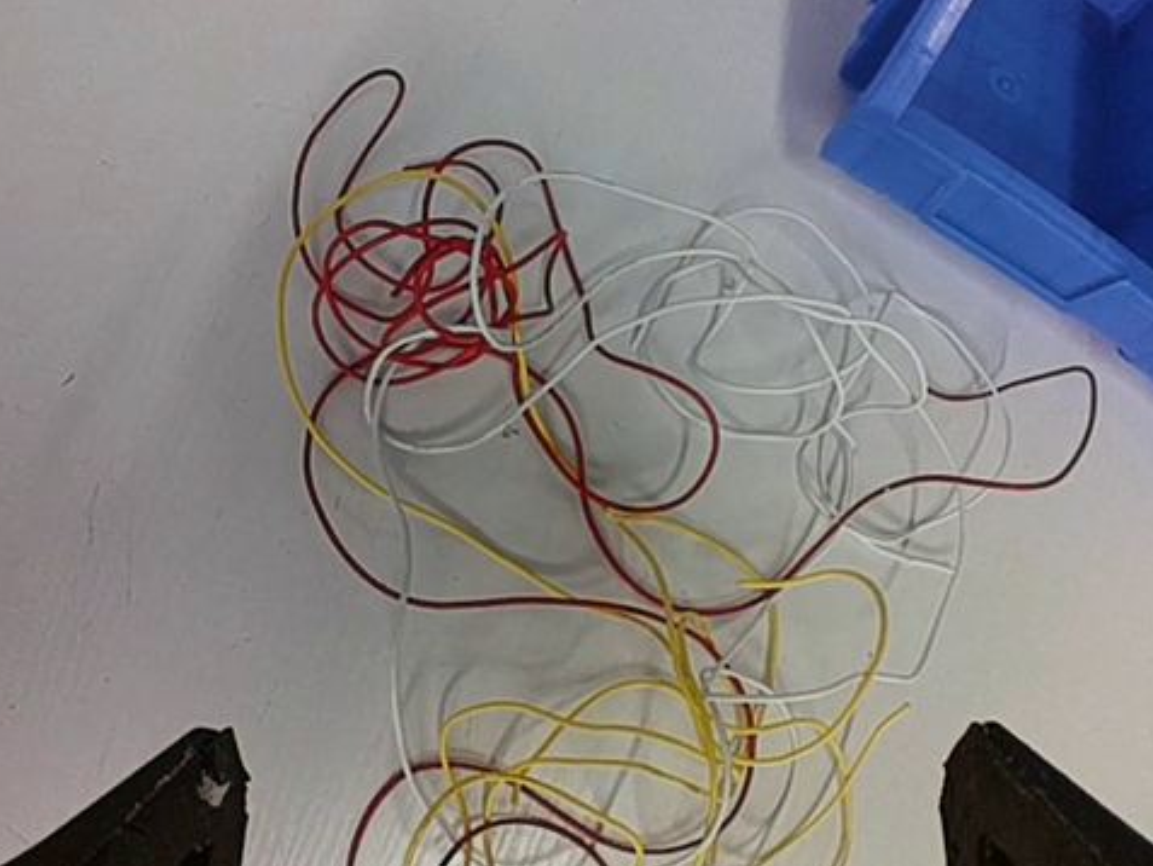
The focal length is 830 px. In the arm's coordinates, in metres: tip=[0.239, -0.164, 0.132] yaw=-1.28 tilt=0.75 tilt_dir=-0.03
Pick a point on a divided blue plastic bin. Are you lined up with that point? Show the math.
Divided blue plastic bin: pixel (1088, 100)
Going straight down, the gripper lands at: (461, 675)
Offset right in the image ~ 0.285 m
Offset up in the image ~ 0.239 m
Image right, in the arm's axes = (cos(yaw), sin(yaw)) = (cos(-1.28), sin(-1.28)) = (0.287, -0.958)
Image up, in the arm's axes = (-sin(yaw), cos(yaw)) = (0.958, 0.287)
Move = offset right * image right + offset up * image up = 0.285 * (0.287, -0.958) + 0.239 * (0.958, 0.287) = (0.311, -0.204) m
New position = tip + move = (0.239, -0.164) + (0.311, -0.204) = (0.550, -0.368) m
Length of the move = sqrt(0.311**2 + (-0.204)**2) = 0.372 m
Lined up (within 0.02 m)? 0.372 >= 0.02, so no
